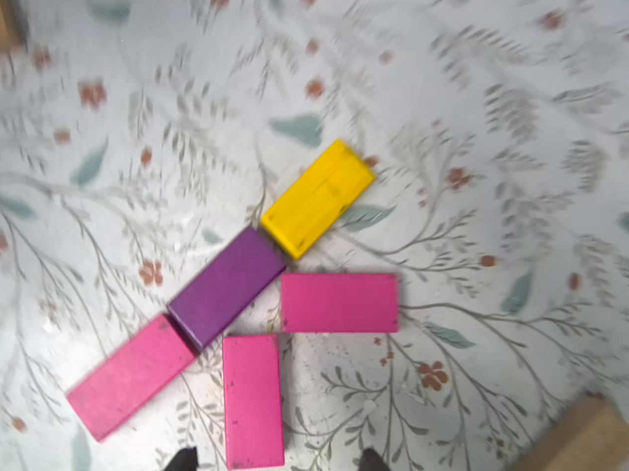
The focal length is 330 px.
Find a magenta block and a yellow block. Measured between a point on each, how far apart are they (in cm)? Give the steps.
Magenta block: at (250, 353), depth: about 16.8 cm
Yellow block: at (325, 191), depth: about 17.7 cm
Difference in the image plane: about 8.8 cm
Depth difference = 17.7 - 16.8 = 0.9 cm
Straight-line distance = sqrt(difference in the image plane^2 + depth difference^2) = sqrt(8.8^2 + 0.9^2) = 8.8 cm
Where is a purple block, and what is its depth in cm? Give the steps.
Position in the image: (246, 265)
Edge pixels: (183, 330), (269, 244)
Size in the image = sqrt((269 - 183)^2 + (330 - 244)^2) = 122 px
Physical size: about 6.0 cm
Depth = focal length * physical size / size in the image = 330 * 6.0 / 122 = 16.2 cm
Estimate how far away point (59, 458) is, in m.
0.175
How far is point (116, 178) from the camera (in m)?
0.190
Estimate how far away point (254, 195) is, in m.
0.191
